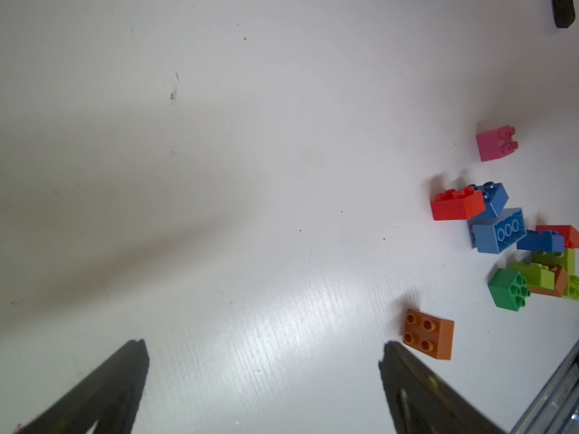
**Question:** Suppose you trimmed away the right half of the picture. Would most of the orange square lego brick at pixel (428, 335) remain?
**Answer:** no

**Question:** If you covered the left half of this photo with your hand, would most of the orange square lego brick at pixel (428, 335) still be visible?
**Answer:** yes

